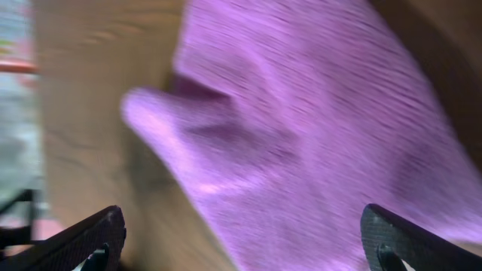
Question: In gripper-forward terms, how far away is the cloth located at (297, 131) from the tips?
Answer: ~0.095 m

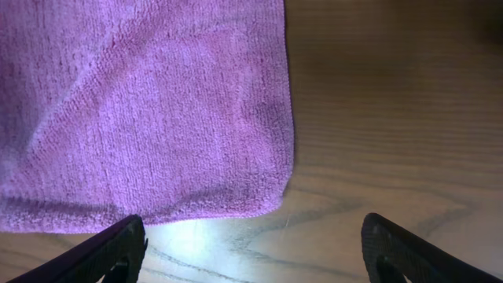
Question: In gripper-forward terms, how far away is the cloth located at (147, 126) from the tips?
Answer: ~0.133 m

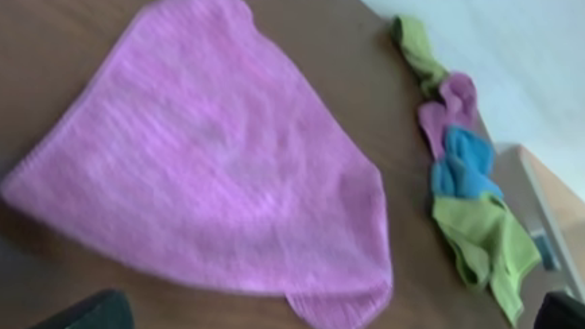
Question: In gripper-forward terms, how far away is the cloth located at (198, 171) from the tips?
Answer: ~0.180 m

